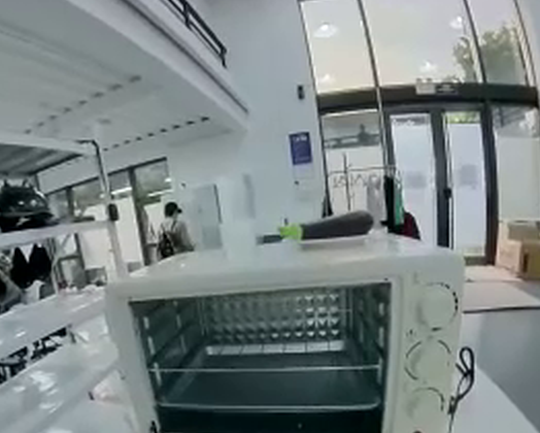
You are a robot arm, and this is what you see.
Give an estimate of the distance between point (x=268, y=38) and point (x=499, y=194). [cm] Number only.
399
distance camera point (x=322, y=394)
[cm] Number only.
38
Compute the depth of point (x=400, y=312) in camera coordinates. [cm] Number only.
30
